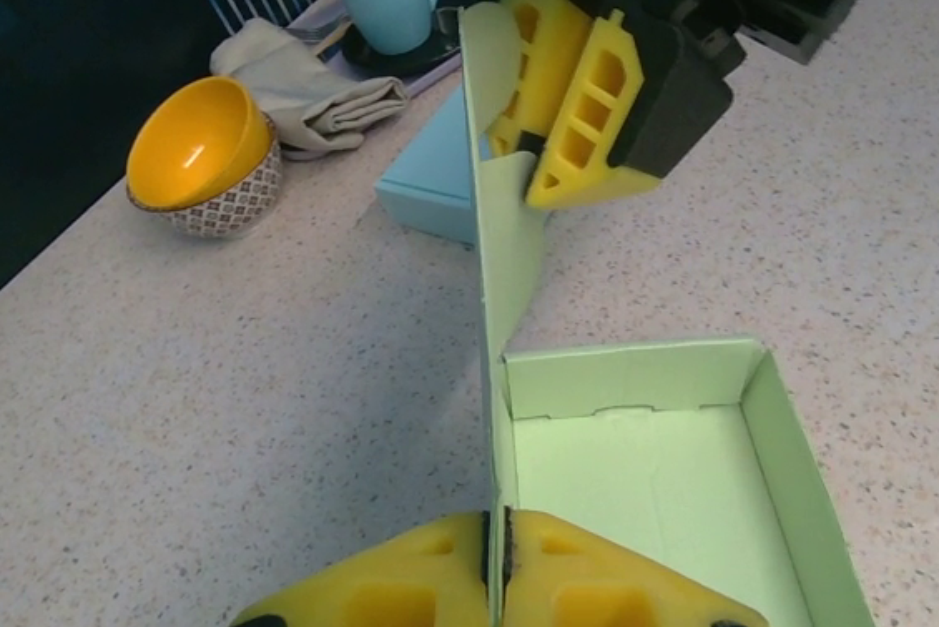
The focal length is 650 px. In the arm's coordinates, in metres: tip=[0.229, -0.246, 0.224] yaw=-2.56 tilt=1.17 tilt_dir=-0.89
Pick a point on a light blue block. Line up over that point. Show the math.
Light blue block: at (426, 193)
Spot straight below the gripper: below the image
Error right in the image ≈ -0.088 m
Error up in the image ≈ 0.289 m
Image right, in the arm's axes = (cos(yaw), sin(yaw)) = (cos(-2.56), sin(-2.56)) = (-0.836, -0.549)
Image up, in the arm's axes = (-sin(yaw), cos(yaw)) = (0.549, -0.836)
Move = error right × image right + error up × image up = -0.088 × (-0.836, -0.549) + 0.289 × (0.549, -0.836) = (0.232, -0.193) m
New position = tip + move = (0.229, -0.246) + (0.232, -0.193) = (0.461, -0.439) m
Length of the move = √(0.232² + (-0.193)²) = 0.302 m
Already lined up (within 0.02 m)? 0.302 ≥ 0.02, so no
